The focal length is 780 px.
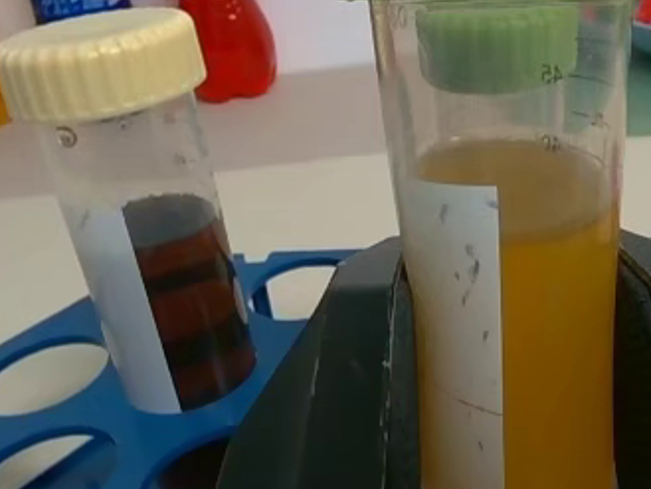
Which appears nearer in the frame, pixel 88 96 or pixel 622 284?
pixel 622 284

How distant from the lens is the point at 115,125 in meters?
0.141

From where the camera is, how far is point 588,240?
7.7cm

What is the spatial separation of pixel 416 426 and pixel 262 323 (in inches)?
4.37

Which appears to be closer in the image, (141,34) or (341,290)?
(341,290)

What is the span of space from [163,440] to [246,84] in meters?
0.396

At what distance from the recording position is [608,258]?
0.079 meters

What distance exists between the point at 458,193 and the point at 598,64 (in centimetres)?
1.9

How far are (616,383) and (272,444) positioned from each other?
0.132 ft

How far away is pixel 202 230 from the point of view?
160 millimetres

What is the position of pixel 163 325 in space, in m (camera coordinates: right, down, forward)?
(-0.031, 0.016, 0.162)

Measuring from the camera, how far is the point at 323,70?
0.569m

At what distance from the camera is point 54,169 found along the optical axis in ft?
0.486

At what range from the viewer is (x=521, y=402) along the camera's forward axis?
0.081m

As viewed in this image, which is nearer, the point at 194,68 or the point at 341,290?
the point at 341,290

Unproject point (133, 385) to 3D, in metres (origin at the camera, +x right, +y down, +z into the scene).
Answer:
(-0.039, 0.028, 0.170)

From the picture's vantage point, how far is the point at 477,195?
0.076m
